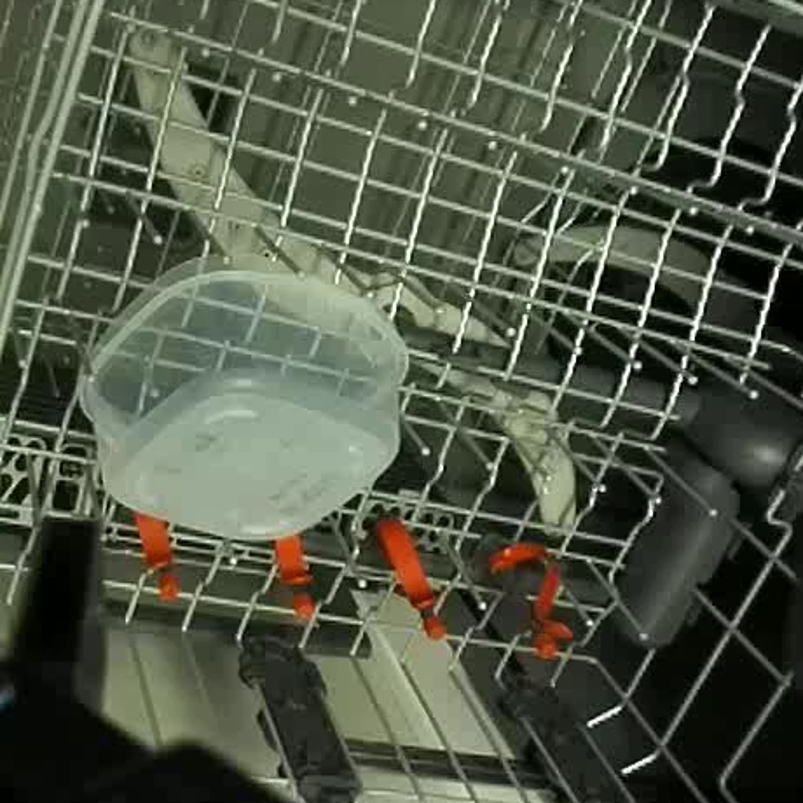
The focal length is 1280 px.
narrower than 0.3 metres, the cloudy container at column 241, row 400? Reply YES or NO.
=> YES
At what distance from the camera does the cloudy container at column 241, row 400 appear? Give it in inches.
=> 24.6 inches
